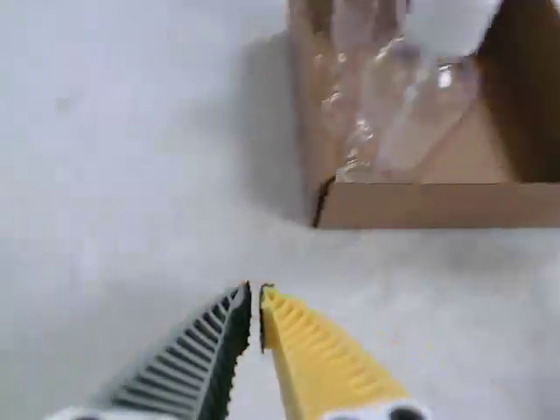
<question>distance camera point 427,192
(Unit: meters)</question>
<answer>0.184</answer>
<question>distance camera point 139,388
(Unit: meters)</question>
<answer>0.081</answer>
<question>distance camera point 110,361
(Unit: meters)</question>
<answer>0.170</answer>
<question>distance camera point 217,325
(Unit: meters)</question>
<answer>0.102</answer>
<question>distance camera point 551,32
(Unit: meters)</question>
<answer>0.226</answer>
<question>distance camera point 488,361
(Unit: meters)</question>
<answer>0.181</answer>
